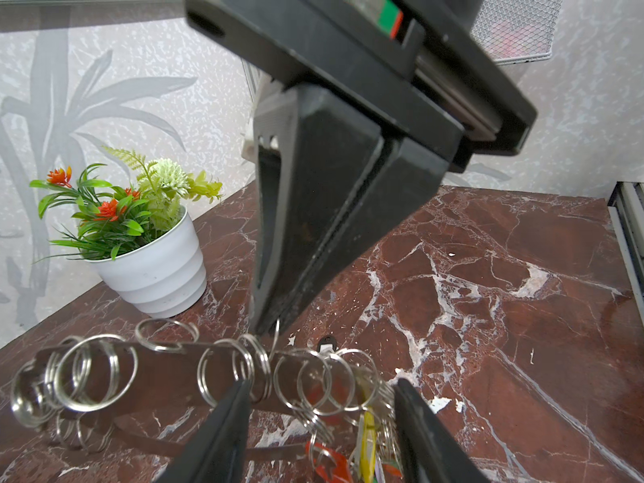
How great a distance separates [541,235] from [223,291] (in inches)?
18.11

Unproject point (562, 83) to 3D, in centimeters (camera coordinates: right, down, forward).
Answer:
(36.8, -22.6, 41.4)

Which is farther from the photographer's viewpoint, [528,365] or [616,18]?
[616,18]

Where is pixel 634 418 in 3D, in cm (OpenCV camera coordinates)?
(23.8, 12.6, 20.7)

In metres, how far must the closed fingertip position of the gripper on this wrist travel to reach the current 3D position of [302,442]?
0.18

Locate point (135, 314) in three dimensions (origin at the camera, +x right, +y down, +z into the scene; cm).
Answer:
(-27.5, 10.0, 39.9)

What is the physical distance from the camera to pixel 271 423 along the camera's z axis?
0.25 m

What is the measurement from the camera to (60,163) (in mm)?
439

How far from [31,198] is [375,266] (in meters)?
0.54

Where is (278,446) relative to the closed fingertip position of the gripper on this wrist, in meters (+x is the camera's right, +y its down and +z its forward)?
(-0.037, 0.115, 0.141)

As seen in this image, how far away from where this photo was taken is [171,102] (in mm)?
559

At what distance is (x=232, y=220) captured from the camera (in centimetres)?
57.3

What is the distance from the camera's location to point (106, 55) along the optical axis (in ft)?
1.52

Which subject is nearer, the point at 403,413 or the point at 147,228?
the point at 403,413

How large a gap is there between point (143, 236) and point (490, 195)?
21.11 inches

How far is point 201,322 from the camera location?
1.193 ft

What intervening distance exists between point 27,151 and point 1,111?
2.10 inches

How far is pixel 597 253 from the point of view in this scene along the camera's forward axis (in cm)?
33.6

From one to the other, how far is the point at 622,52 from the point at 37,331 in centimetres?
91.9

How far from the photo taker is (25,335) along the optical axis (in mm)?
407

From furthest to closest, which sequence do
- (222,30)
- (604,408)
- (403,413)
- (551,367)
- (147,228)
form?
(147,228) → (551,367) → (604,408) → (403,413) → (222,30)

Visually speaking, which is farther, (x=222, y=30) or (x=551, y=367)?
(x=551, y=367)

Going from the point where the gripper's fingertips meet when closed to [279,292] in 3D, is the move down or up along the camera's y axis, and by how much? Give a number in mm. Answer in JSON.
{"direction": "up", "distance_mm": 35}

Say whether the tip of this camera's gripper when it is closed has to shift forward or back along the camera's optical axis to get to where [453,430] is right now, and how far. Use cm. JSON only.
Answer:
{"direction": "forward", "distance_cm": 12.7}

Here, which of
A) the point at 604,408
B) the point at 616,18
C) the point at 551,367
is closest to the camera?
the point at 604,408

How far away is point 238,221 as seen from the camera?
0.57 metres

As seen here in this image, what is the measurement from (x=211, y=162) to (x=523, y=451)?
69.5 centimetres
